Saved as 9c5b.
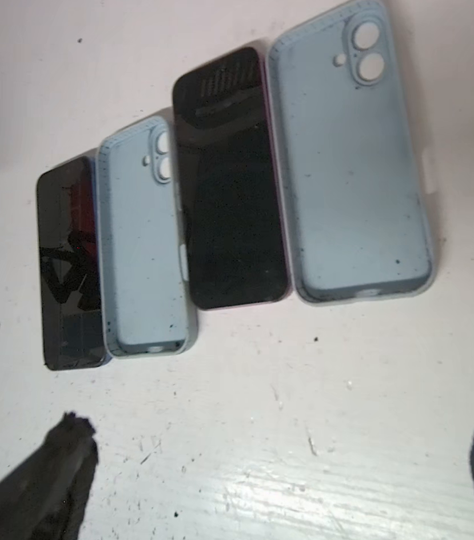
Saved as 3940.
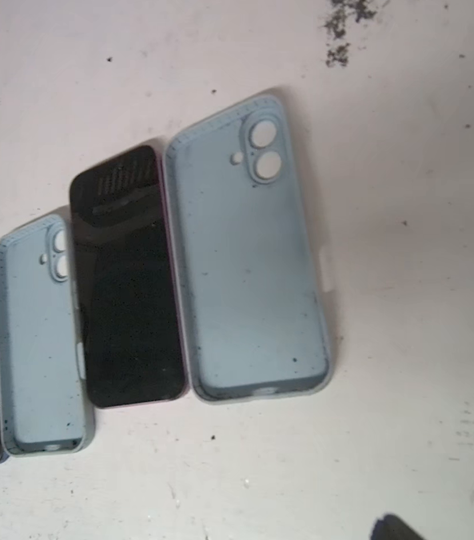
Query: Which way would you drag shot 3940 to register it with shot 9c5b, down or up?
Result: up
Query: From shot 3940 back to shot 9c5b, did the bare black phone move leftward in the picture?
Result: no
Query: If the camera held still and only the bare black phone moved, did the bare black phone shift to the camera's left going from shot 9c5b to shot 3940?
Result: yes
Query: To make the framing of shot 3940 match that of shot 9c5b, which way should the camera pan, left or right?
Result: left
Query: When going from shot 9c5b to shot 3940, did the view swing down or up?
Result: up
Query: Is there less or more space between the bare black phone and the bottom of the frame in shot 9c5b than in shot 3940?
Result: more
